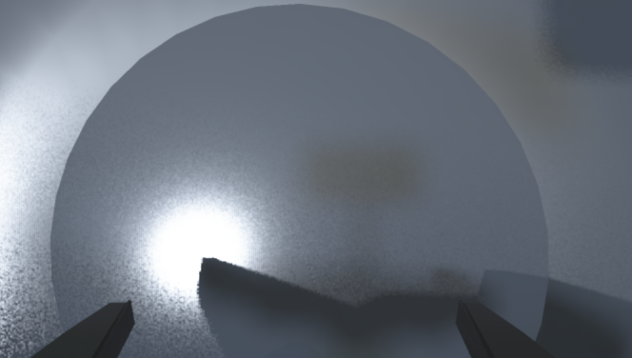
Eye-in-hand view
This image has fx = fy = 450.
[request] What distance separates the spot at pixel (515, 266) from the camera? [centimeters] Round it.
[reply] About 13 centimeters.
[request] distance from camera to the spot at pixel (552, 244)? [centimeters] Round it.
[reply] About 13 centimeters.
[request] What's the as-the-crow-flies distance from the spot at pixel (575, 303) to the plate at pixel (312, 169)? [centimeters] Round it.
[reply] About 8 centimeters.
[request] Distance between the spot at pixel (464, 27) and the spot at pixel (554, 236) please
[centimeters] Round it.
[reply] About 6 centimeters.
